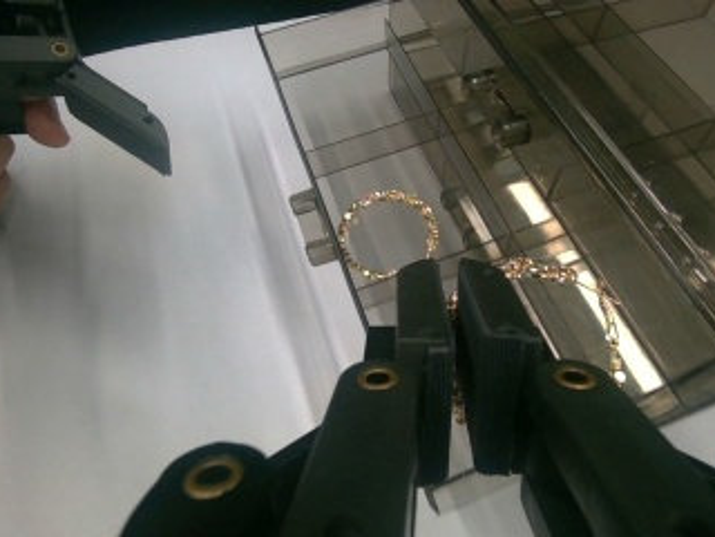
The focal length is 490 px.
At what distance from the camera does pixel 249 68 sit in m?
0.32

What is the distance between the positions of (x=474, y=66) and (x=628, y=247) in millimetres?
98

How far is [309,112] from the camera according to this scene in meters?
0.30

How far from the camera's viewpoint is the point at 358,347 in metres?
0.22

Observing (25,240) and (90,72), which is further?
(25,240)

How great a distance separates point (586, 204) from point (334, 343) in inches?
4.93

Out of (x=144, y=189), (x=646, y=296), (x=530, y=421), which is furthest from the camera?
(x=144, y=189)

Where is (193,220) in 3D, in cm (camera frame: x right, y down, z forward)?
(-8.6, -2.5, 26.4)

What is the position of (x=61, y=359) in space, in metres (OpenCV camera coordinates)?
(-0.133, 0.041, 0.229)

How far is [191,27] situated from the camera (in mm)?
348

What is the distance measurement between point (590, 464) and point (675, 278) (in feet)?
0.30

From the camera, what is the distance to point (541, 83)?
0.507 feet

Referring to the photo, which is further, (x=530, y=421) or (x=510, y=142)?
(x=510, y=142)

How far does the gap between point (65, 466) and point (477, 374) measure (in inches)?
7.81

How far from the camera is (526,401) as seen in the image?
0.239 ft

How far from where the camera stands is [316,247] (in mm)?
193

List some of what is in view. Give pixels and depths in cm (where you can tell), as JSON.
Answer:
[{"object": "thin gold chain", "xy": [559, 274]}, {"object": "open drawer", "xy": [369, 144], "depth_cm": 28.6}]

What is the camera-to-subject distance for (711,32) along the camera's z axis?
22.3 centimetres
